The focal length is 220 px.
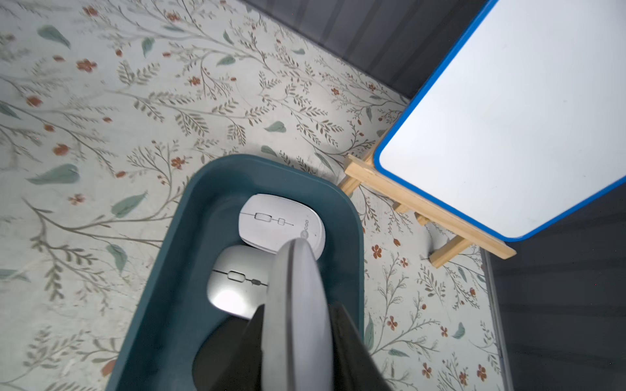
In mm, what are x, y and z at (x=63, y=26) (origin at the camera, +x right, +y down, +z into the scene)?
(-266, -171, 242)

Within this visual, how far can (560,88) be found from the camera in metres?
0.16

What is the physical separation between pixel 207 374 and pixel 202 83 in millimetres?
293

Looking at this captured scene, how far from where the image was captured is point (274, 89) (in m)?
0.33

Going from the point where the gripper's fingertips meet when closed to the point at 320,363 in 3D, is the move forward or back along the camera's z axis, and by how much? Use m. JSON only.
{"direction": "back", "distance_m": 0.035}

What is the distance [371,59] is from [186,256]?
43.5cm

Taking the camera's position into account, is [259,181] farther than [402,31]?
No

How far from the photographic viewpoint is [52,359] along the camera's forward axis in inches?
6.17

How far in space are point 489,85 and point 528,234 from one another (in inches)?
6.77

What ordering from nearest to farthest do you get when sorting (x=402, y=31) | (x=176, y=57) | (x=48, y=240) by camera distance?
(x=48, y=240)
(x=176, y=57)
(x=402, y=31)

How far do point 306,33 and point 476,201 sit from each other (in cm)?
38.1

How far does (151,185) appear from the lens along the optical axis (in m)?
0.22

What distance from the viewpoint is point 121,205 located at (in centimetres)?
20.4

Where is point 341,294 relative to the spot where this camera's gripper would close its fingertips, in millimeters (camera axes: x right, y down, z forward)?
(36, 43, 118)

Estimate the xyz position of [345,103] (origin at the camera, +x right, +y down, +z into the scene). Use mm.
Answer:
(71, -141, 373)

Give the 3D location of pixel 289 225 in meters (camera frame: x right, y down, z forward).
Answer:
(-0.014, 0.032, 0.221)

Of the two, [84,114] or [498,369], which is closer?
[84,114]

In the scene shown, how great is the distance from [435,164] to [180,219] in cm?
22.1

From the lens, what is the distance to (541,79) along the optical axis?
15.7 centimetres

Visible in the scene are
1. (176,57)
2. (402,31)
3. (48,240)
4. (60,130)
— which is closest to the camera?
(48,240)

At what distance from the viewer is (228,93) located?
294mm

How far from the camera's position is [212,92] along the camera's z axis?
0.933 ft

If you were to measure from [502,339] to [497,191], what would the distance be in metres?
0.27

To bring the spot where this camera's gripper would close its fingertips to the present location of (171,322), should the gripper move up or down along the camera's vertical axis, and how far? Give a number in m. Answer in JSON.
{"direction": "down", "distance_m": 0.051}

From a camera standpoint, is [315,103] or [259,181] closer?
[259,181]

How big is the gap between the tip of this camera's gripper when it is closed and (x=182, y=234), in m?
0.12

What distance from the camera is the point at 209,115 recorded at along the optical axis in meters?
0.27
